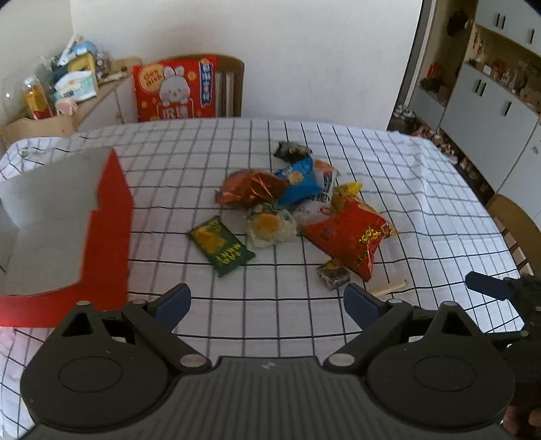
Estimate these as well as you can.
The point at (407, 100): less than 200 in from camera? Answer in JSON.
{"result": true}
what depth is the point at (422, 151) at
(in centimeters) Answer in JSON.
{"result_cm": 52.6}
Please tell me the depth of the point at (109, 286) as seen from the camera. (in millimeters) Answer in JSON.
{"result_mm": 221}
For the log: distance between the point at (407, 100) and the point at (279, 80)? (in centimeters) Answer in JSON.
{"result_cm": 237.5}
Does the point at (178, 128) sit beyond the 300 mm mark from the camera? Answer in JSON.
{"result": true}
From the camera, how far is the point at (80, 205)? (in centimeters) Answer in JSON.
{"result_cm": 32.9}
